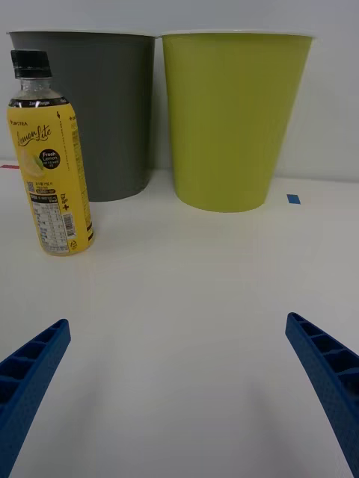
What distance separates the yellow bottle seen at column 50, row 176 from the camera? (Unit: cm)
29.1 cm.
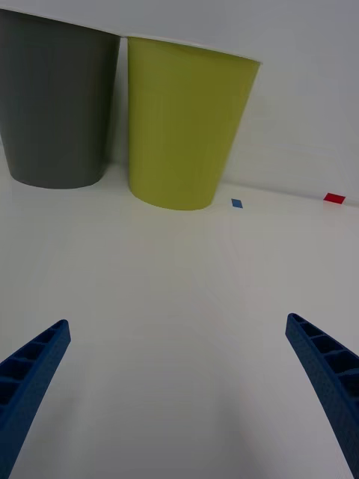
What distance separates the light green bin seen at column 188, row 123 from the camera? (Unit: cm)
41.0 cm.
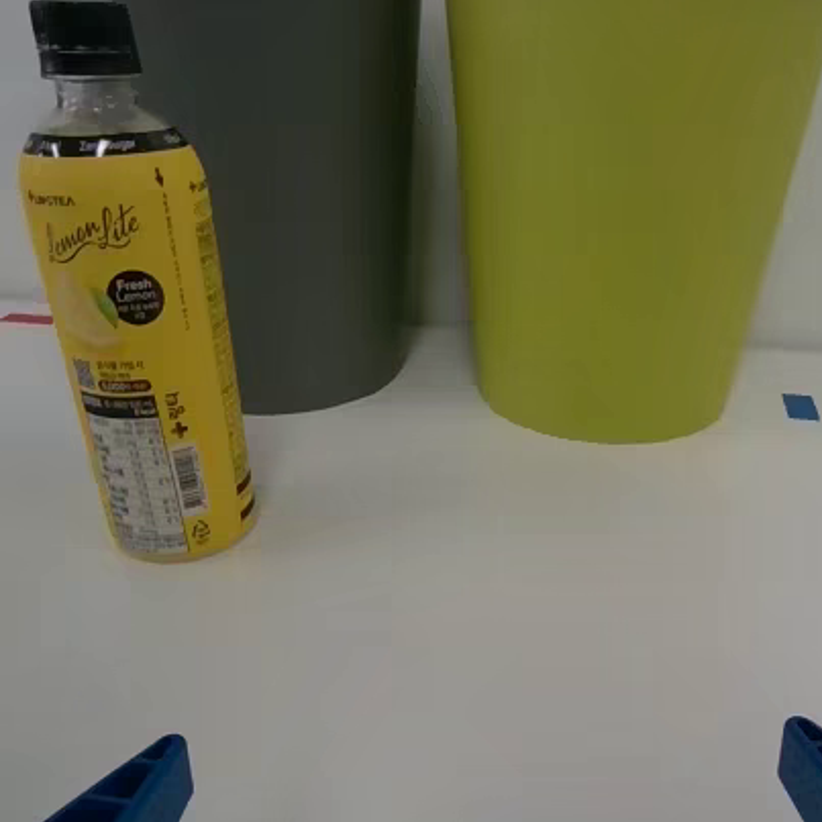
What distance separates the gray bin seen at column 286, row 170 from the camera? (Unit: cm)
39.8 cm.
